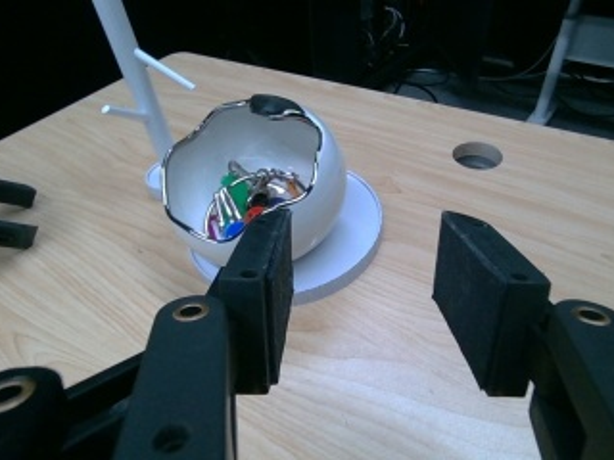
Prompt: Is the spot at (144, 29) further away from the camera than the spot at (327, 219)?
Response: Yes.

Prompt: how far away is the spot at (507, 75) from the camera in this shot
Response: About 73.2 inches.

Prompt: depth of the spot at (355, 169)
Response: About 16.9 inches.

Prompt: Which one's nearer, the spot at (415, 407) or the spot at (346, 69)?
Response: The spot at (415, 407).

Prompt: Give me the direct distance from the spot at (346, 69) to the spot at (415, 407).
Response: About 63.8 inches.

